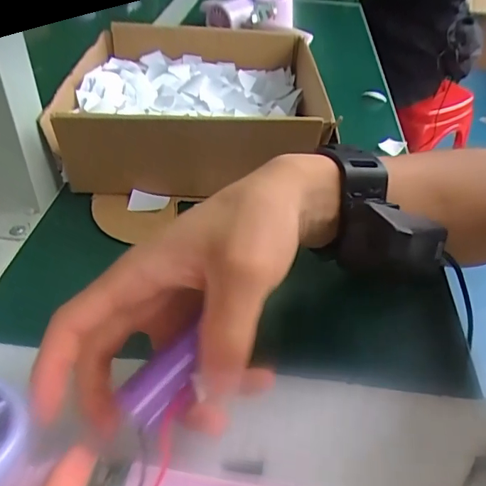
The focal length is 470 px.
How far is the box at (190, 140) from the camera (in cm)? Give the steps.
Edges: (53, 110), (333, 121)
Actual size: about 25.7 cm
Size in the image = sqrt((333 - 53)^2 + (121 - 110)^2) = 280 px
Distance from the camera = focal length * actual size / size in the image = 470 * 25.7 / 280 = 43.1 cm
